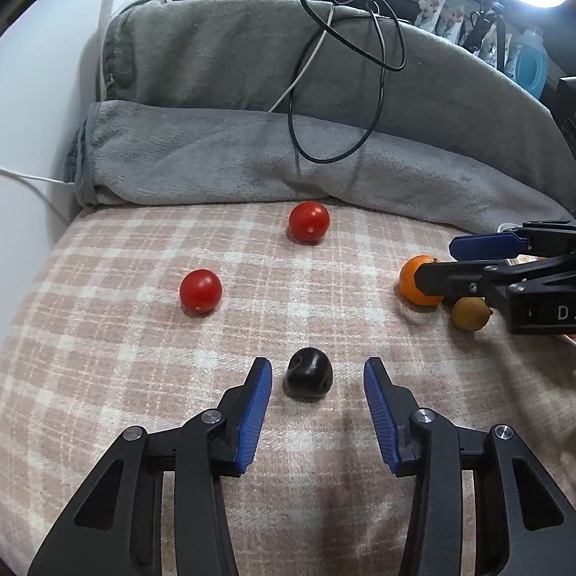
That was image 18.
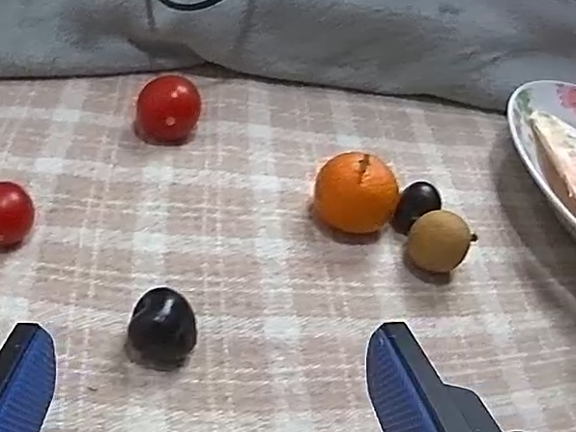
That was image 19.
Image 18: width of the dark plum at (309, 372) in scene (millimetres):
23
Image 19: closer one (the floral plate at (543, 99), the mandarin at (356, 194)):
mandarin
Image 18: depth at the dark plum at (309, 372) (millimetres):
122
